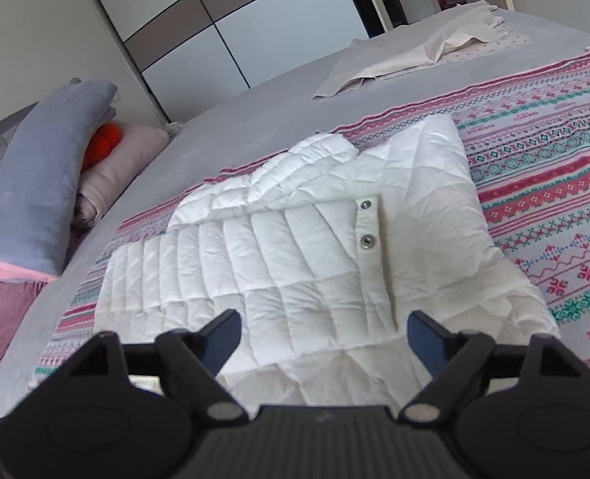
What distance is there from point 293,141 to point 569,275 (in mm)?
534

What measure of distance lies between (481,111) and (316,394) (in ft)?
1.415

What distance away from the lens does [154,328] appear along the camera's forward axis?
0.996 ft

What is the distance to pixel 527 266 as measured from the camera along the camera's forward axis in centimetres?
21.2

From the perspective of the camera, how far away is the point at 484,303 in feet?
0.607

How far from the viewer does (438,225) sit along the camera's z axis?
0.231 metres

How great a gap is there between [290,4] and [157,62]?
1062mm

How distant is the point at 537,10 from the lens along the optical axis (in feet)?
3.686

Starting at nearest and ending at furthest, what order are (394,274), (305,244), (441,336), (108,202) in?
(441,336)
(394,274)
(305,244)
(108,202)

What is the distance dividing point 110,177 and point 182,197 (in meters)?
0.556

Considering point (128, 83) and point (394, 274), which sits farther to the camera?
point (128, 83)

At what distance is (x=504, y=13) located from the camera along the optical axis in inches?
28.43

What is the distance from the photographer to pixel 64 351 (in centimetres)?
47.3

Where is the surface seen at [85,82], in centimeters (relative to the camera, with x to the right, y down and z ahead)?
(-84.7, -61.3, 103.5)

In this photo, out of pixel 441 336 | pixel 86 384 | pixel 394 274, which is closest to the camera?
pixel 86 384

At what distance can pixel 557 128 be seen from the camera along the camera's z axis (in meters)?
0.296

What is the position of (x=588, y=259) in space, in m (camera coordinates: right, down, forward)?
(0.222, 0.016, 0.181)

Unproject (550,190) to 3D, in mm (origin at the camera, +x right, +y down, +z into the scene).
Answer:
(240, -46, 247)

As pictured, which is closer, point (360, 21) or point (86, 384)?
point (86, 384)

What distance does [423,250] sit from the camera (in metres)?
0.230

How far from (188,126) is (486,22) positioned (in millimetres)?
1310

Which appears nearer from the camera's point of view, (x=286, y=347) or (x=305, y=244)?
(x=286, y=347)

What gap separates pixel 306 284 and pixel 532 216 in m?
0.207
